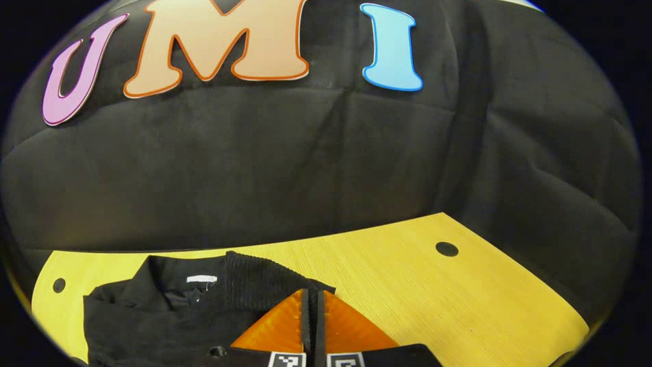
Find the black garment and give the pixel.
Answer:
(153, 321)

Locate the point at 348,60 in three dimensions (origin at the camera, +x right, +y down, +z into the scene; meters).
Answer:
(0.042, -0.256, 0.335)

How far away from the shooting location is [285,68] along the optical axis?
31.5cm

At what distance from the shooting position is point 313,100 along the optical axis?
35.1 cm

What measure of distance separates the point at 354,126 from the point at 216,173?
0.268 m

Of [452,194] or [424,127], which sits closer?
[424,127]

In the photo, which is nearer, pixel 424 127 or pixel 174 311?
pixel 174 311

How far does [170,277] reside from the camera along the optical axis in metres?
0.249

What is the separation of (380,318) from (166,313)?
11.90 inches

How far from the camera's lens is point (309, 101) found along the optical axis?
13.76 inches

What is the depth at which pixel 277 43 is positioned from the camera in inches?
11.44

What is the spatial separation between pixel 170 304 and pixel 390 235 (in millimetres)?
452

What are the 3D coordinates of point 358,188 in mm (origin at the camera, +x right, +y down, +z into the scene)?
(68, 12, 447)

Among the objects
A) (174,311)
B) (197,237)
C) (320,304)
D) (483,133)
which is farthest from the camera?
(483,133)

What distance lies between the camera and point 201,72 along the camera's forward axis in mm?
273

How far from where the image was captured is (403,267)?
13.82 inches

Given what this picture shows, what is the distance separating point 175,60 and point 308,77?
24.3 cm

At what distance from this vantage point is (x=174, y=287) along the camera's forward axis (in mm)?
234
